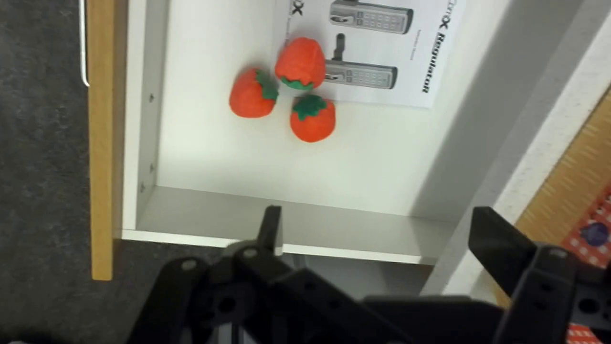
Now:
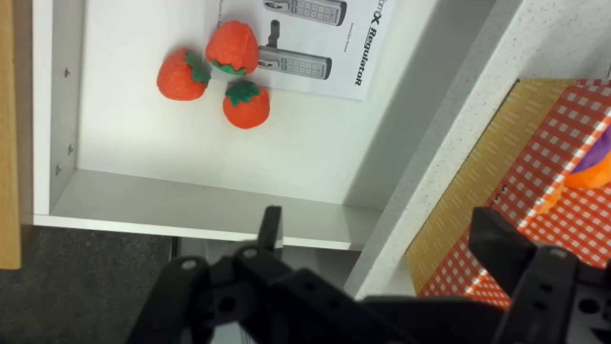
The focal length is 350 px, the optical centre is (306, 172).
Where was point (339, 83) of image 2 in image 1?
[405, 92]
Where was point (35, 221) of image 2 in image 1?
[123, 236]
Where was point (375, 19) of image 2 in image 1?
[443, 24]
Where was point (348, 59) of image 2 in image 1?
[414, 66]
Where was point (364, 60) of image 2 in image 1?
[432, 67]
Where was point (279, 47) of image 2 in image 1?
[344, 59]
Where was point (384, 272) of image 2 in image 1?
[463, 288]
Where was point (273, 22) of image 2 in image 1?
[338, 35]
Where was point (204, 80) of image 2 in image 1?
[273, 96]
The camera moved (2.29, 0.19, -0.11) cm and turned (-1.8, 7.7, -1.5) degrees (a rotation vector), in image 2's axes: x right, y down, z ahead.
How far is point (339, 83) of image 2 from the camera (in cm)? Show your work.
Same point in image 1: (405, 92)
Lens distortion: small
Without the rotation = (405, 92) rotated by (1.8, -7.7, 1.5) degrees = (358, 85)
Parallax in x = 358 - 339 = 19 px
Pixels from centre = 358 - 306 = 52 px
Depth = (focal length × move right - pixels from centre × move ahead) / parallax = (350 × 2.29 - 52 × (-0.11)) / 19 = (801.5 - (-5.72)) / 19 = 807.22 / 19 = 42.5 cm
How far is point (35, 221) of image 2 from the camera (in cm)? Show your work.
Same point in image 1: (123, 236)
Lens distortion: small
Without the rotation = (123, 236) rotated by (1.8, -7.7, 1.5) degrees = (58, 224)
Parallax in x = 58 - 35 = 23 px
Pixels from centre = 58 - 306 = -248 px
Depth = (focal length × move right - pixels from centre × move ahead) / parallax = (350 × 2.29 - (-248) × (-0.11)) / 23 = (801.5 - 27.28) / 23 = 774.22 / 23 = 33.7 cm
